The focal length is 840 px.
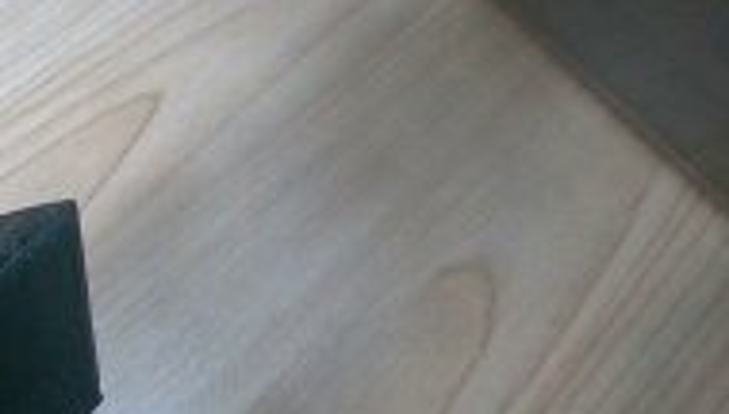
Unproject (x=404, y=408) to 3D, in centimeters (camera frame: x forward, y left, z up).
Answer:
(12.6, -0.6, -3.1)

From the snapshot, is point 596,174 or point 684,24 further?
point 596,174

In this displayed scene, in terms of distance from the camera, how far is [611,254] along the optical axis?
0.134m

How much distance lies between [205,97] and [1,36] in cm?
4.2

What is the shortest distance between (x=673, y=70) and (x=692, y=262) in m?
0.031

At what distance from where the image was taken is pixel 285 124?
0.486 ft

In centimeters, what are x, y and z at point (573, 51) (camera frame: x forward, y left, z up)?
(14.4, -3.7, 2.7)

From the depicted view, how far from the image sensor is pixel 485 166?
142 millimetres

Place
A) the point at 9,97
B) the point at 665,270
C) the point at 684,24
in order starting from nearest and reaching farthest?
the point at 684,24
the point at 665,270
the point at 9,97

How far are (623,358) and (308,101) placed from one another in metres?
0.069

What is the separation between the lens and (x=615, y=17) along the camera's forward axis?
0.129 meters

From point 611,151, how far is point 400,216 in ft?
0.126

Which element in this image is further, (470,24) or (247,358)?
(470,24)

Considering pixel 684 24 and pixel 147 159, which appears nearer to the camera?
pixel 684 24

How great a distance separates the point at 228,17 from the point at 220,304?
5.7 centimetres

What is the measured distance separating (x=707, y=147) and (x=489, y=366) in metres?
0.050

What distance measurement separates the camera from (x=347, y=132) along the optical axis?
14.7 centimetres

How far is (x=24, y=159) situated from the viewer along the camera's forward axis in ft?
0.488

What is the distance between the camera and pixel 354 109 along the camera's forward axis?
149 millimetres

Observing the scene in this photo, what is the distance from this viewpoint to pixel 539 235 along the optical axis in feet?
0.447

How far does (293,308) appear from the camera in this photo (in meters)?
0.134

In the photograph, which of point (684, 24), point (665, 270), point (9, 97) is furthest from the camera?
point (9, 97)

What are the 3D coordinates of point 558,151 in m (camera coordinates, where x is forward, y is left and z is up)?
(0.142, -0.034, 0.010)
